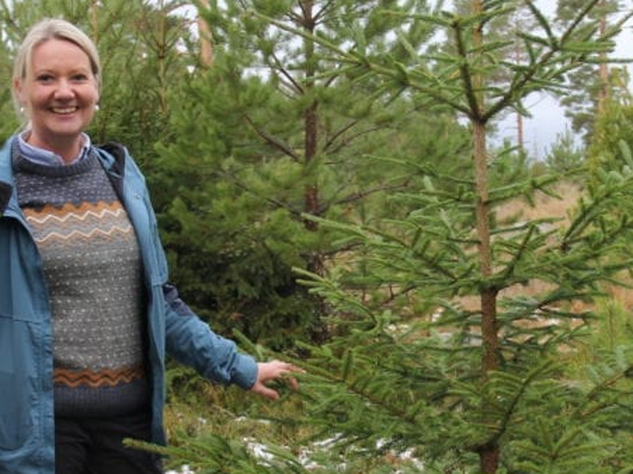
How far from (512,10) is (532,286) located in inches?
406

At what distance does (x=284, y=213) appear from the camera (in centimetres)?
744

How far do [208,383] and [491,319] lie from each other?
4.92 meters

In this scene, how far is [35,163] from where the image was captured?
3.12m

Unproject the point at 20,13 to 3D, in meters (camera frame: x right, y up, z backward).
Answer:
(-2.61, 1.97, -8.58)

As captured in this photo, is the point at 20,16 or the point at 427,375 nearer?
the point at 427,375

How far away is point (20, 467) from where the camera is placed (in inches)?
115

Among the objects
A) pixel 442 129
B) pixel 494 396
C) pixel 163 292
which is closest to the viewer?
pixel 494 396

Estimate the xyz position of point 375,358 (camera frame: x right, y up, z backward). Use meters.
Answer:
(0.19, -0.39, -3.03)

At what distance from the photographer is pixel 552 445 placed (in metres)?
2.44

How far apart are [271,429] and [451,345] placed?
2.45m

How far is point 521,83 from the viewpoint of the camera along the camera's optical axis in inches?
113

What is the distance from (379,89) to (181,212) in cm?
484

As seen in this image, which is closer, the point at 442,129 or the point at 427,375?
the point at 427,375

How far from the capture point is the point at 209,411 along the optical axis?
7.56 m

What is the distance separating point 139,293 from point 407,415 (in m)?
1.02

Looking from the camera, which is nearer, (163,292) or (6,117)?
(163,292)

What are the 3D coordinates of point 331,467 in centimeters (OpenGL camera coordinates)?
(5, -77, -316)

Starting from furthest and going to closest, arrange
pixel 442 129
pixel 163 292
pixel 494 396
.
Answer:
pixel 442 129
pixel 163 292
pixel 494 396

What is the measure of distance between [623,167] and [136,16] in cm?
668

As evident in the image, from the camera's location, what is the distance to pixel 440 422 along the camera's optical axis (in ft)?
9.47

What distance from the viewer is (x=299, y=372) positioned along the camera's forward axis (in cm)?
307

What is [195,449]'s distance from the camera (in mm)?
2889
